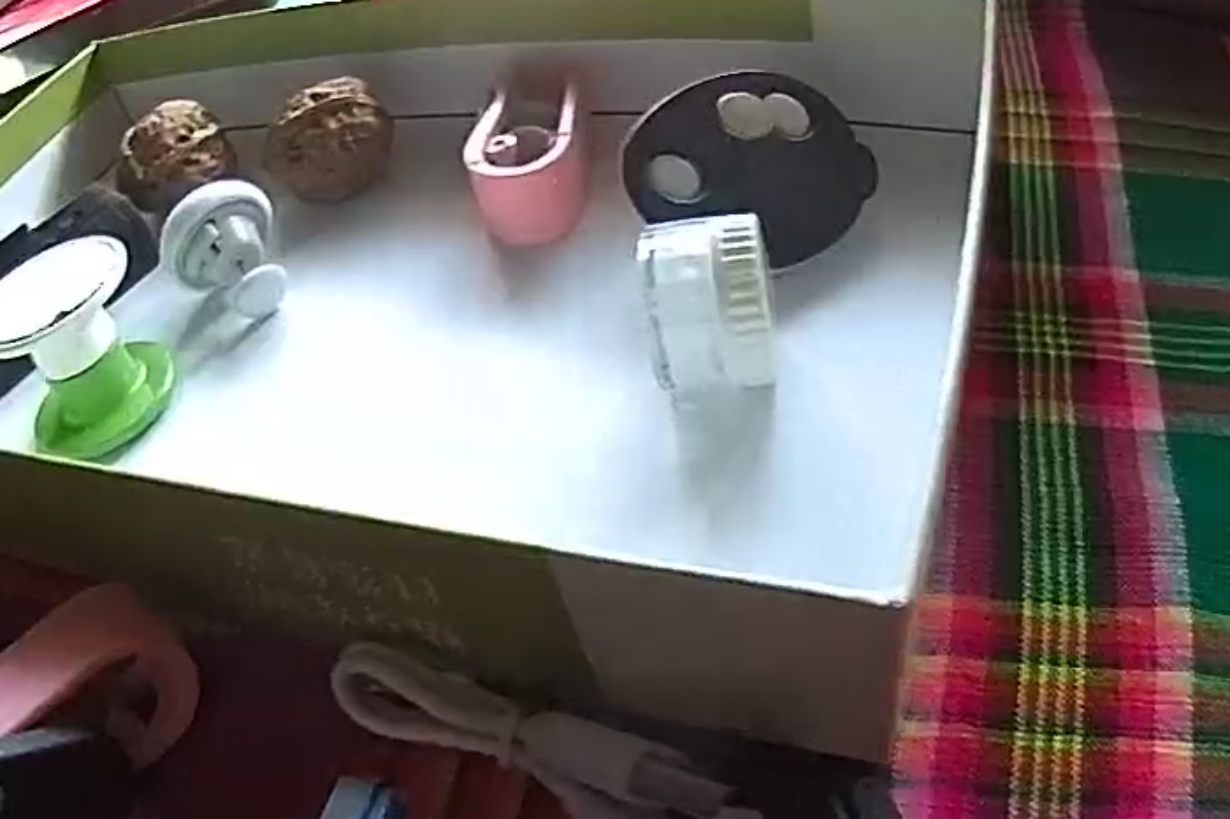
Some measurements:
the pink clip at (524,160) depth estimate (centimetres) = 21
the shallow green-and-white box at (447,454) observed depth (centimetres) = 18
